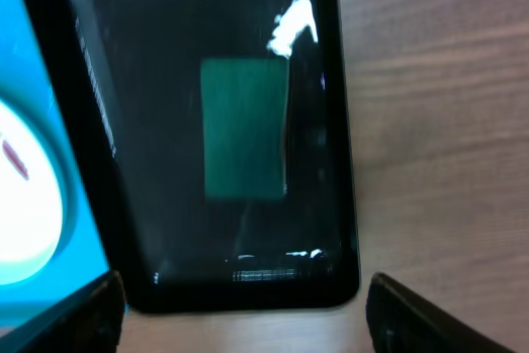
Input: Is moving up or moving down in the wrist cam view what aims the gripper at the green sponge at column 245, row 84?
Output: up
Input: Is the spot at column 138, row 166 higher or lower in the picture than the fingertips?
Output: higher
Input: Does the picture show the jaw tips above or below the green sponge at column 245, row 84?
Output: below
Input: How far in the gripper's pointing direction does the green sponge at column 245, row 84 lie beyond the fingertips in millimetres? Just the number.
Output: 140
